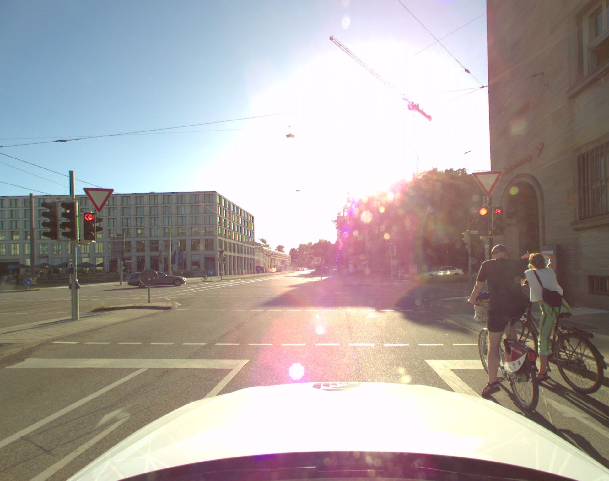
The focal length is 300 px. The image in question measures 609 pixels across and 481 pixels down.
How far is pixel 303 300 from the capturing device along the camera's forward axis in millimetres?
14824

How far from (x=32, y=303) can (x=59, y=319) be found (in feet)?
30.2

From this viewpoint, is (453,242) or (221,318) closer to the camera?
(221,318)

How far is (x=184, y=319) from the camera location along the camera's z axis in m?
9.63

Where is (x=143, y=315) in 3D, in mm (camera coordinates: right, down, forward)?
(-5242, 2478, 10415)

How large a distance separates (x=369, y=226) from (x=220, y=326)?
38214 mm

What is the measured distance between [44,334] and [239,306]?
20.0 feet

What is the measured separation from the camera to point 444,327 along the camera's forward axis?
24.4 feet

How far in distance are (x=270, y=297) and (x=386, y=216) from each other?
3415 cm

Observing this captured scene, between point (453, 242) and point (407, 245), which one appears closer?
point (453, 242)

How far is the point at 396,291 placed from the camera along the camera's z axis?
737 inches

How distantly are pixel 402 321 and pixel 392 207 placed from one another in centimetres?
3700

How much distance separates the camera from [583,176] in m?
8.59

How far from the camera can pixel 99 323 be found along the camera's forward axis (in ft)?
30.0

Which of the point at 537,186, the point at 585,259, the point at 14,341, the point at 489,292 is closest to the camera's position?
the point at 489,292

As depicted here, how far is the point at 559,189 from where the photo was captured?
9.49 metres

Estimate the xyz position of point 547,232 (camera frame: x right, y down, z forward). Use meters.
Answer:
(8.54, -0.28, 9.95)

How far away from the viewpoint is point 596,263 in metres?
7.91

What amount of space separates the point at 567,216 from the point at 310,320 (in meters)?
8.84

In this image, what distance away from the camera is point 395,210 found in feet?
140

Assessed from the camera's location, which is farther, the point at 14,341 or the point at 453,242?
the point at 453,242

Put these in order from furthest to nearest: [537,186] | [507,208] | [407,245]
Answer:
1. [407,245]
2. [507,208]
3. [537,186]

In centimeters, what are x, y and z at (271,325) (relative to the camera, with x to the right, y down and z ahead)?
(-88, 233, 837)
